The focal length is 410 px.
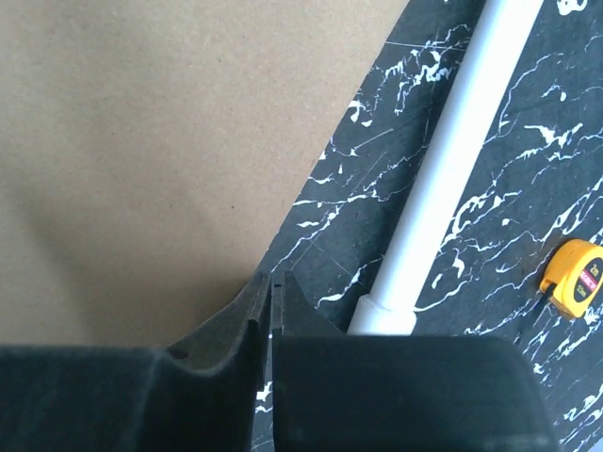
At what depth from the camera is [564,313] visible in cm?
35.7

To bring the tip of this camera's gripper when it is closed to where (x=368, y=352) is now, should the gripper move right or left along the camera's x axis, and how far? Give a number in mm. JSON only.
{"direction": "right", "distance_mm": 17}

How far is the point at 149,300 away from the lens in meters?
0.182

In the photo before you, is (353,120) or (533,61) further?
(533,61)

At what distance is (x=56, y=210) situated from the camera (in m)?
0.154

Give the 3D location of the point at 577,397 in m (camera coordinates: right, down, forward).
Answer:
(0.303, 0.189, 0.449)

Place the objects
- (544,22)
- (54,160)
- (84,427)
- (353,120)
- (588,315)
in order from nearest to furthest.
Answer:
1. (84,427)
2. (54,160)
3. (353,120)
4. (544,22)
5. (588,315)

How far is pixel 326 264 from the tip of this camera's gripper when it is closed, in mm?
80

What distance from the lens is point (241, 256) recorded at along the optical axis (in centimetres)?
19.7

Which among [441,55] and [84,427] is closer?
[84,427]

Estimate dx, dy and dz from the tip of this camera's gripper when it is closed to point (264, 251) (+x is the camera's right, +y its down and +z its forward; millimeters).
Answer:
(-7, -6, 54)

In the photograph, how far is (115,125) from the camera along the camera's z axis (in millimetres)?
155

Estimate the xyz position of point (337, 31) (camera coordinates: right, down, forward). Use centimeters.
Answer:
(1.6, -8.9, 18.6)

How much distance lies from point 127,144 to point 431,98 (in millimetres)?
158

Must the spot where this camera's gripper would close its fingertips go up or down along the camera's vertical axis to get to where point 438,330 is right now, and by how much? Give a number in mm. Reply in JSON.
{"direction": "down", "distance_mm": 56}

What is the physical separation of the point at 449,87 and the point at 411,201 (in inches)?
2.68

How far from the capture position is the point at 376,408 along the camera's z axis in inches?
1.19

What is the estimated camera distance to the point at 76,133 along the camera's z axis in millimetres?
150

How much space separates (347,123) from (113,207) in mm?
115

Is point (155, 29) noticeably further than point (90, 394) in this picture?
Yes

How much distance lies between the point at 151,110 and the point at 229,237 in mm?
65

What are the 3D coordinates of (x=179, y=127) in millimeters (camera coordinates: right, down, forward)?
(-50, -40, 166)

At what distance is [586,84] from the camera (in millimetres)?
284

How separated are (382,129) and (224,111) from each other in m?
0.085

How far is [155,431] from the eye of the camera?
32mm

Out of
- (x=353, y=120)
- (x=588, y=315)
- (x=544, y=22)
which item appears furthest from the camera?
(x=588, y=315)
